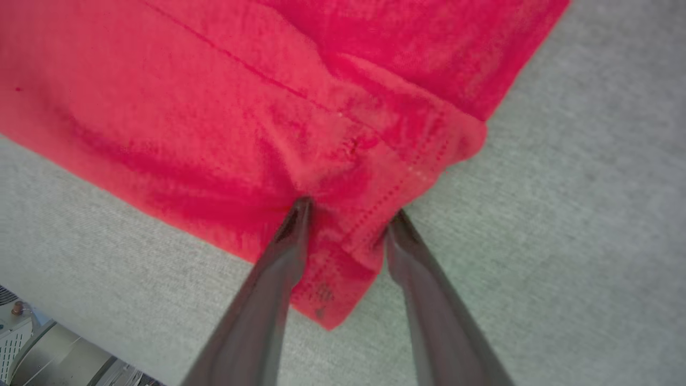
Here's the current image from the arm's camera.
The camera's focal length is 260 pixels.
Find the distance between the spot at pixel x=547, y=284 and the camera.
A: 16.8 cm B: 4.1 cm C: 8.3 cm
C: 8.3 cm
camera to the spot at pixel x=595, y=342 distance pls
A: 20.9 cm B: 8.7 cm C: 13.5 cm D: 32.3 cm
B: 8.7 cm
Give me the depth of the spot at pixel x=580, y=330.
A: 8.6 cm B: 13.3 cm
A: 8.6 cm
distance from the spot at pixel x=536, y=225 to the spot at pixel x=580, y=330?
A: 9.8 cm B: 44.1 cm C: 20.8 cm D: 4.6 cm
D: 4.6 cm
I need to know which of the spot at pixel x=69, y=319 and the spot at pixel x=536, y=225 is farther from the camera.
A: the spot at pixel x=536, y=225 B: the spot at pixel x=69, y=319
B: the spot at pixel x=69, y=319
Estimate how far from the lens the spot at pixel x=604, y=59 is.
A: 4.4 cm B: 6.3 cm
B: 6.3 cm
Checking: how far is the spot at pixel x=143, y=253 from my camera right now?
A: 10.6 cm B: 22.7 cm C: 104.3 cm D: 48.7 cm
A: 10.6 cm
